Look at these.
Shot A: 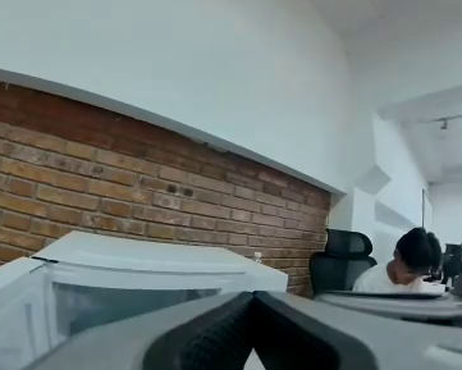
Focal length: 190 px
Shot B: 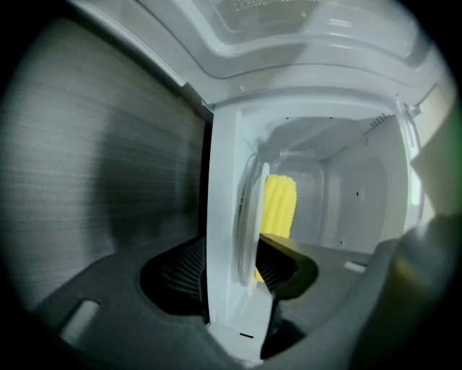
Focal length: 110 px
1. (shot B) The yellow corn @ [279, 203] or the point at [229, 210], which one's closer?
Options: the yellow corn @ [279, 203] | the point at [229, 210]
the point at [229, 210]
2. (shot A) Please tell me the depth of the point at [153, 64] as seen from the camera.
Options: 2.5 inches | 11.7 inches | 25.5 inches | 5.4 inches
25.5 inches
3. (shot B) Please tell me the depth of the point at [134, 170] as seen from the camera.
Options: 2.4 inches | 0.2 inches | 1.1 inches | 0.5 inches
2.4 inches
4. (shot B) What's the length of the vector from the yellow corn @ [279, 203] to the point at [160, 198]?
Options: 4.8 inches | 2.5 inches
4.8 inches
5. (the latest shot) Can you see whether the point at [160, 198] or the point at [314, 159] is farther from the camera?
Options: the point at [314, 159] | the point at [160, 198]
the point at [314, 159]
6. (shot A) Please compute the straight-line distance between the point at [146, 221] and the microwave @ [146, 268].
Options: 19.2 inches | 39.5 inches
19.2 inches
